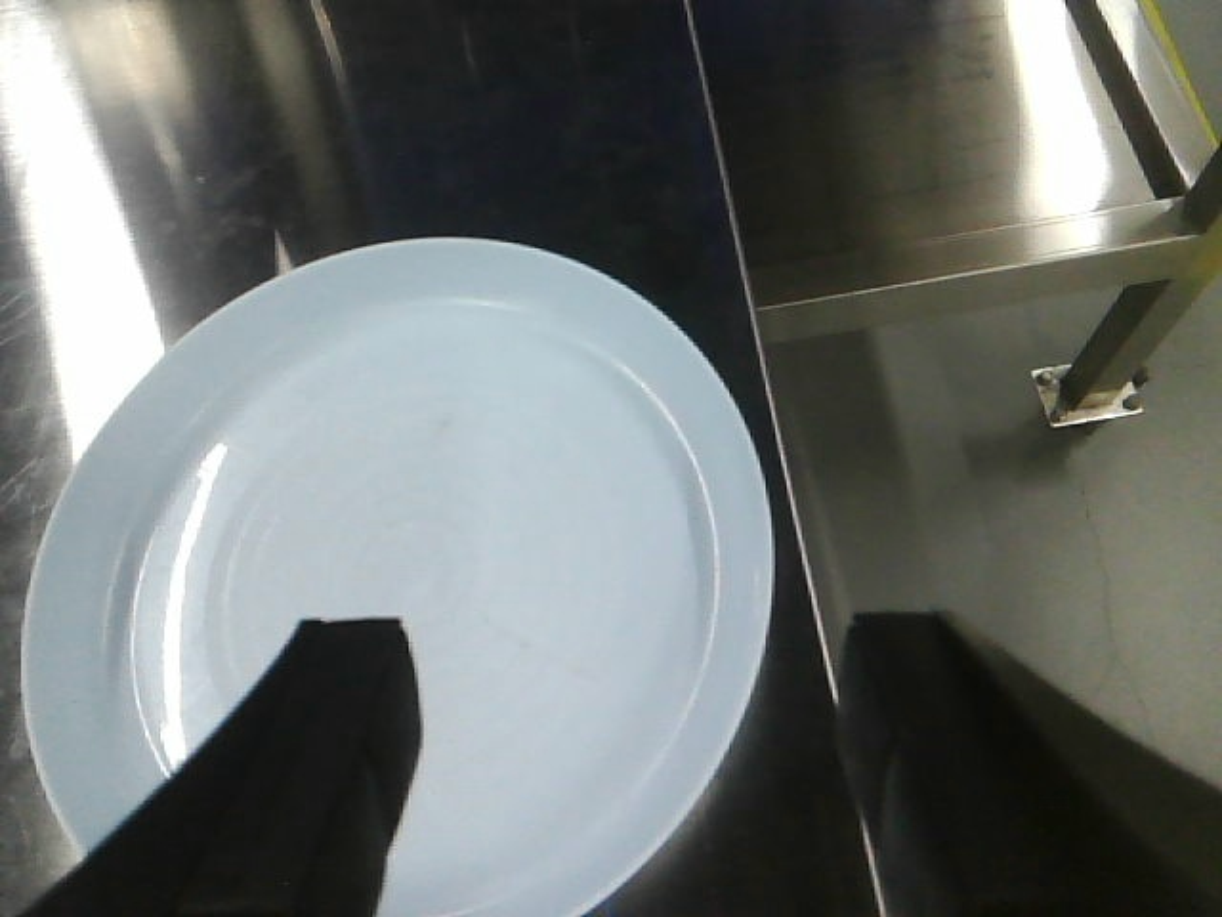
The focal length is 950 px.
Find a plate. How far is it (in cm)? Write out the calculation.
Position in the image: (461, 438)
Edges: (63, 493), (760, 649)
Apparent size = √((760 - 63)² + (649 - 493)²) = 714 px
Real size ≈ 18.4 cm
Depth = focal length · real size / apparent size = 950 · 18.4 / 714 = 24.5 cm
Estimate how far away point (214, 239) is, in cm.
31.2
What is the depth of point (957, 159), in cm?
79.1
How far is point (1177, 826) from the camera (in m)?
0.07
